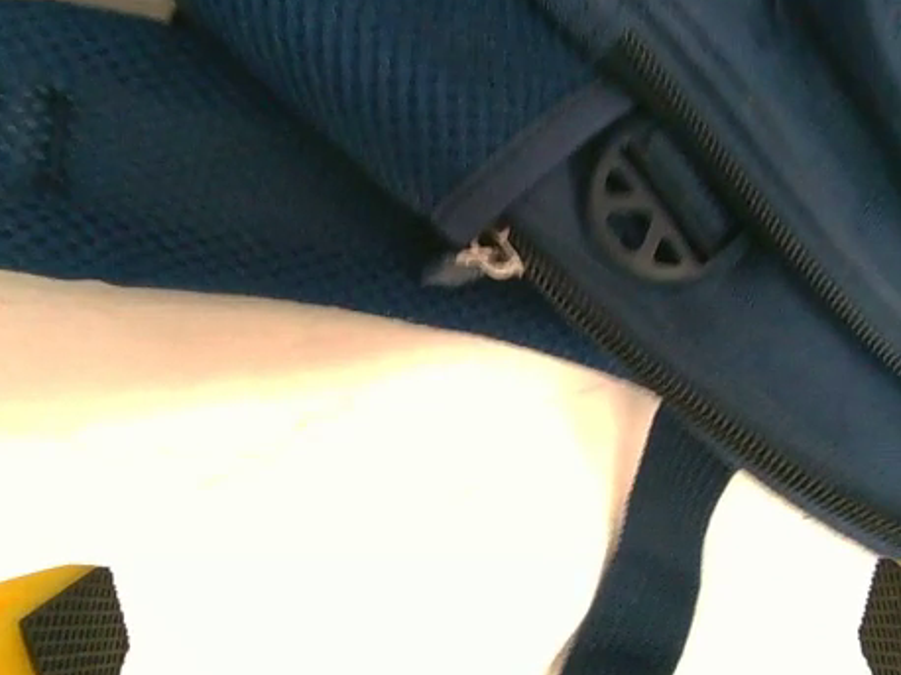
Exercise: find the lateral displacement from the fingertips to the dark strap. [m] Round it.
right 0.03 m
In the camera on the hand, the dark strap is how much up or down from the gripper center line? [m] Round it.
down 0.08 m
The dark strap: still ahead of the fingertips after they advance 0.17 m in the direction they face? (Y/N)
N
